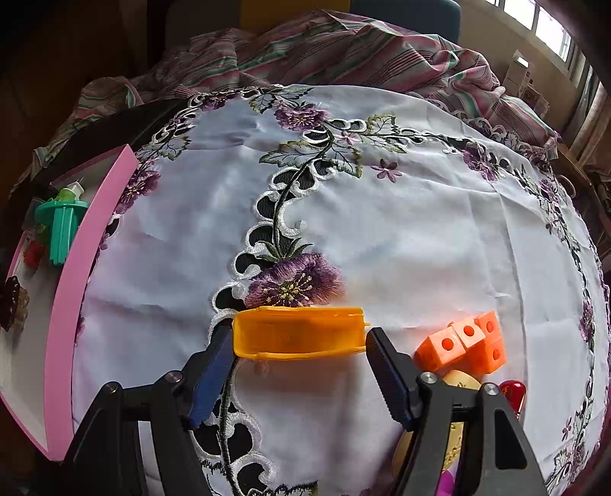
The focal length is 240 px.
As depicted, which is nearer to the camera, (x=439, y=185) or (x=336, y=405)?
(x=336, y=405)

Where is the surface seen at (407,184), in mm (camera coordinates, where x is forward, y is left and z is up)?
(187, -97, 74)

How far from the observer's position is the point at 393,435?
10.2 cm

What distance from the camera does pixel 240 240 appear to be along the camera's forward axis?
0.520 ft

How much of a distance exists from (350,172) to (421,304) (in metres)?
0.13

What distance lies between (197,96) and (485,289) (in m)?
0.43

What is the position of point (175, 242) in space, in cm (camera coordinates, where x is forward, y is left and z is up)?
(15.7, 9.3, 1.8)

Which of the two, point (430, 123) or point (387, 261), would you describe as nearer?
point (387, 261)

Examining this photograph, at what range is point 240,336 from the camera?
115 millimetres

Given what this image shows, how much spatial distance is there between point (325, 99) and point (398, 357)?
30.8 centimetres

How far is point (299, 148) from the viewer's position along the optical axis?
0.673ft

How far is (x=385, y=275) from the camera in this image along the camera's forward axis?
0.15 meters

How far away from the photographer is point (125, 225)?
16.2 cm

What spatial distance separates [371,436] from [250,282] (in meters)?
0.12

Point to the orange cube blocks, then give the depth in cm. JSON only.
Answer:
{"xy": [463, 343], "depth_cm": 10.6}

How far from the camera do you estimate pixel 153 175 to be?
190mm

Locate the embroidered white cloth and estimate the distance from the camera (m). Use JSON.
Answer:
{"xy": [382, 237], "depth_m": 0.162}

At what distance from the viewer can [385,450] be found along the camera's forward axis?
9.8 cm

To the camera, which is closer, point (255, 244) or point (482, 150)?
point (255, 244)
